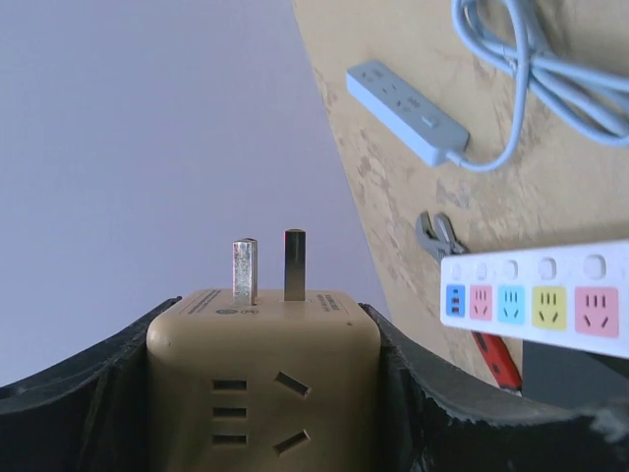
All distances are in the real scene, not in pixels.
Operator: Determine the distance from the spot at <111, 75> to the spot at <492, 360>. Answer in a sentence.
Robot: The direct distance between the spot at <111, 75> and the spot at <492, 360> works out to 62.9cm.
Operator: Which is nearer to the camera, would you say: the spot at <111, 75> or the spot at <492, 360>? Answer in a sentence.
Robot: When the spot at <111, 75> and the spot at <492, 360> are compared by distance to the camera, the closer is the spot at <492, 360>.
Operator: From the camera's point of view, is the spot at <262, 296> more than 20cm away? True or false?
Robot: false
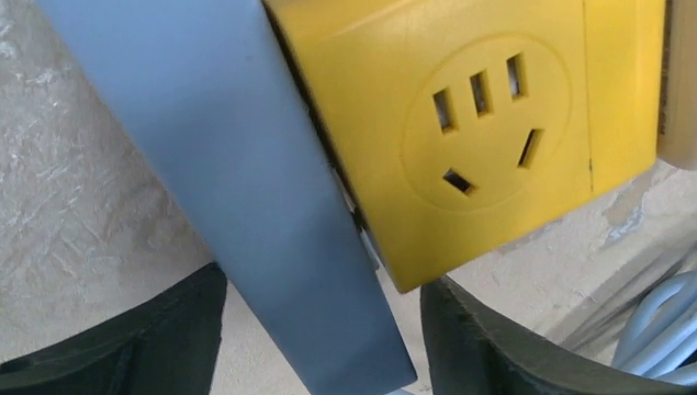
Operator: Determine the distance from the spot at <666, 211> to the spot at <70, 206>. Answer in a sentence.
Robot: The direct distance between the spot at <666, 211> and the spot at <70, 206> works out to 22.4cm.
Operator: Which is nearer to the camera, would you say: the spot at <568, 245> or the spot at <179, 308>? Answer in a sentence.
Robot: When the spot at <568, 245> and the spot at <179, 308> are compared by distance to the camera, the closer is the spot at <179, 308>.
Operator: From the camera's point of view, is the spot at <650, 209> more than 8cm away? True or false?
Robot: true
